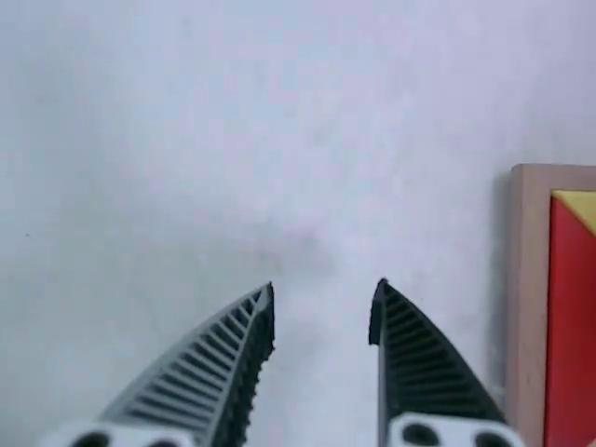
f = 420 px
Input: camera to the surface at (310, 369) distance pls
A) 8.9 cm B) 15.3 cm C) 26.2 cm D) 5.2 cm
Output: B
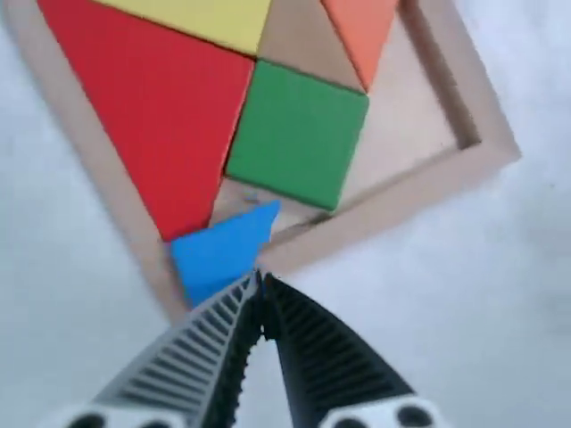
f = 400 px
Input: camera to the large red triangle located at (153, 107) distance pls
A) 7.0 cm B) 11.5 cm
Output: B
